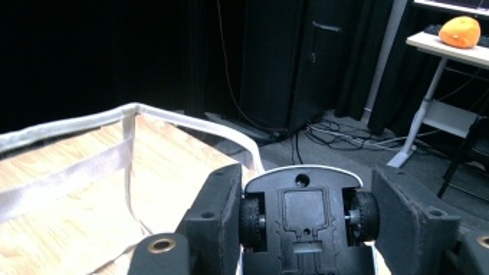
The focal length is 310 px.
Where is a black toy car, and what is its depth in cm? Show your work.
Position in the image: (308, 221)
Edges: (242, 252), (372, 250)
Size in the image = √((372 − 242)² + (252 − 250)²) = 130 px
Physical size ≈ 3.8 cm
Distance from the camera = focal length × physical size / size in the image = 310 × 3.8 / 130 = 9.1 cm
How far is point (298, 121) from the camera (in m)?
1.89
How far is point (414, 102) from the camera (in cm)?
196.1
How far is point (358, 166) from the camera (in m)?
1.81
